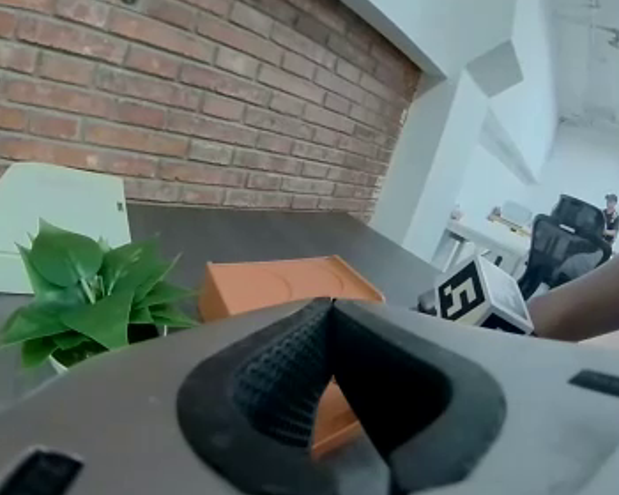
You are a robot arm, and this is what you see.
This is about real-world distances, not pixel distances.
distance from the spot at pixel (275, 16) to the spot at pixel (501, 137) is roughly 79.1 inches
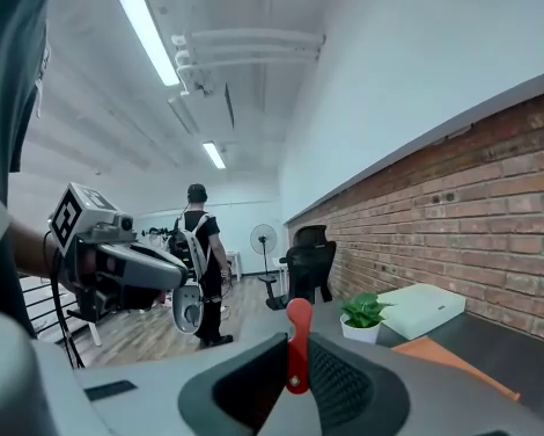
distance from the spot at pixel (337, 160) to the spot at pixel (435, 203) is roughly 31.8 inches
